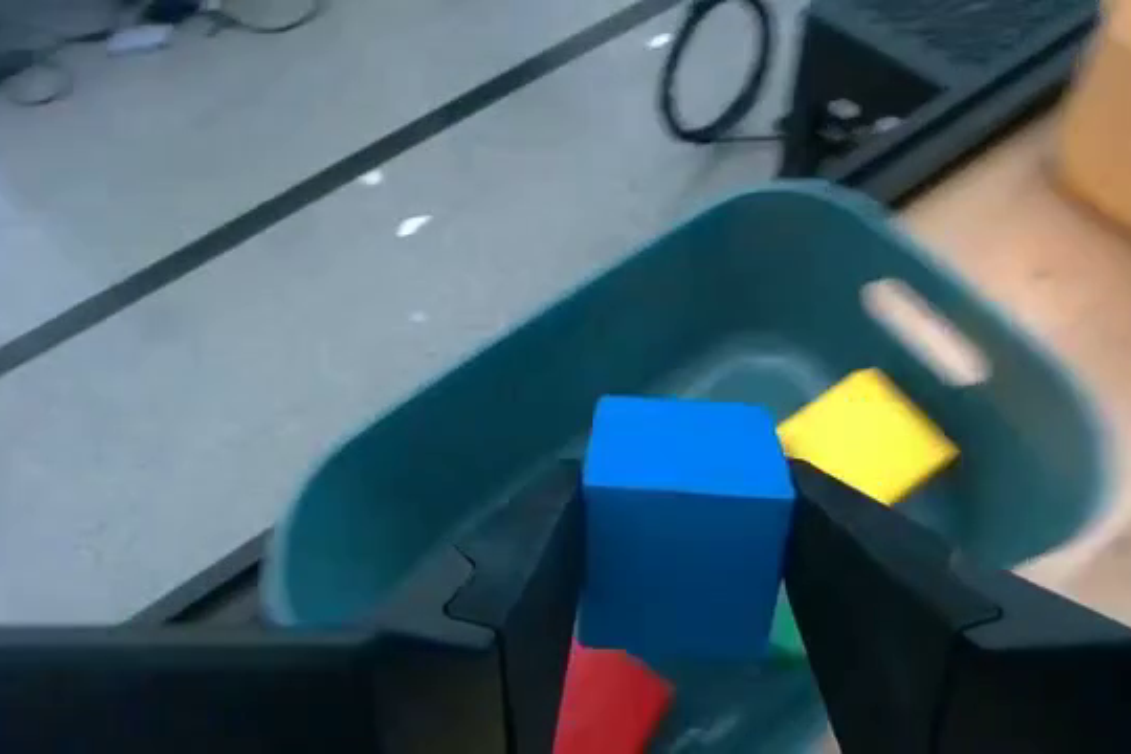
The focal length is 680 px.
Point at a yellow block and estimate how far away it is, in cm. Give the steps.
Position in the image: (866, 436)
Edges: (820, 394), (910, 491)
Apparent size = √((910 - 820)² + (491 - 394)²) = 132 px
Physical size ≈ 3.0 cm
Distance from the camera = focal length × physical size / apparent size = 680 × 3.0 / 132 = 15.5 cm
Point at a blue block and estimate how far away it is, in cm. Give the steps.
Position in the image: (683, 514)
Edges: (584, 530), (787, 539)
Apparent size = √((787 - 584)² + (539 - 530)²) = 203 px
Physical size ≈ 2.8 cm
Distance from the camera = focal length × physical size / apparent size = 680 × 2.8 / 203 = 9.4 cm
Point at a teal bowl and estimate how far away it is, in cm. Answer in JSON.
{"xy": [442, 453], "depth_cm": 15.8}
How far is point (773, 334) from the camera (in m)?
0.198
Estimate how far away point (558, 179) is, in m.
1.317
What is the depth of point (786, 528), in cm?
9.4
